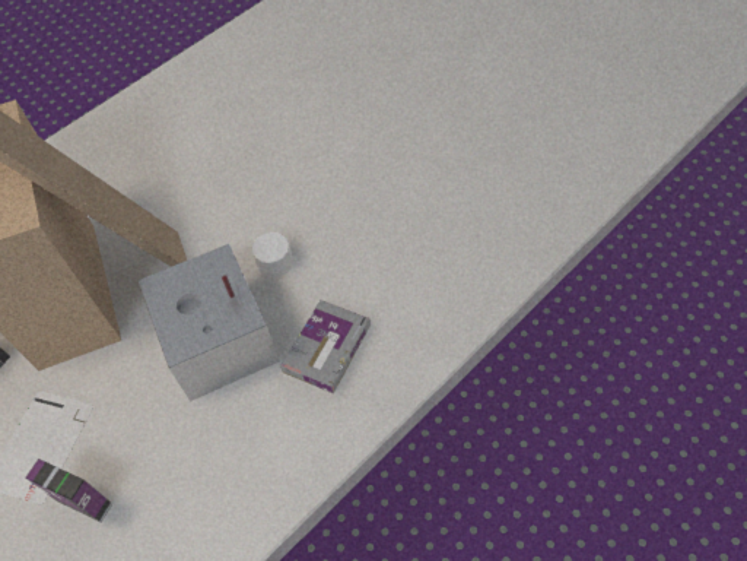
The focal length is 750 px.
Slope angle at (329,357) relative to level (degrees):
0
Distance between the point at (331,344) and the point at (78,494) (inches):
9
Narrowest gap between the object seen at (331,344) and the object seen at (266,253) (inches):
2
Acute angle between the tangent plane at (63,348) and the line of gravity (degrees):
0
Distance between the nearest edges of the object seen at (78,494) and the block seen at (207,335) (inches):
4
